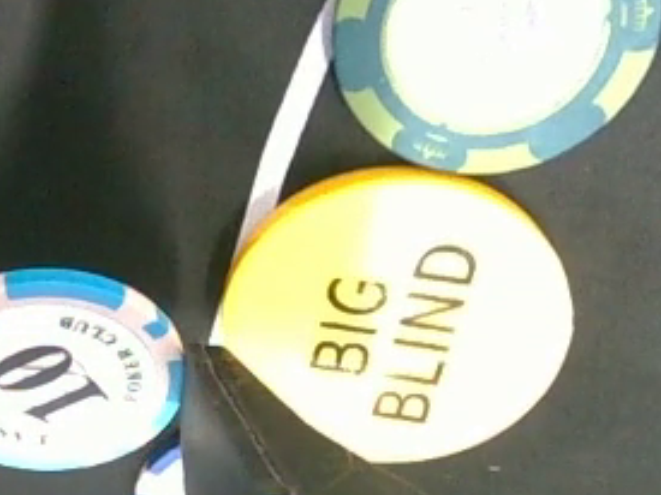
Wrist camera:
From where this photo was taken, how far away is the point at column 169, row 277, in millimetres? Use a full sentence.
The point at column 169, row 277 lies at roughly 160 mm from the camera.
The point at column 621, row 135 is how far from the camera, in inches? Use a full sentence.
Along the camera's viewing axis, the point at column 621, row 135 is 6.0 in out.
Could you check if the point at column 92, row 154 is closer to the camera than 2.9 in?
No
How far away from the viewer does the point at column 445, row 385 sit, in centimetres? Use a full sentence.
The z-distance from the camera to the point at column 445, row 385 is 17.0 cm.
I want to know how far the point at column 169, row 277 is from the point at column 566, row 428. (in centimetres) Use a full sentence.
The point at column 169, row 277 and the point at column 566, row 428 are 6.7 cm apart.
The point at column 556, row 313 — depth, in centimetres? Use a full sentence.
Along the camera's viewing axis, the point at column 556, row 313 is 16.4 cm out.
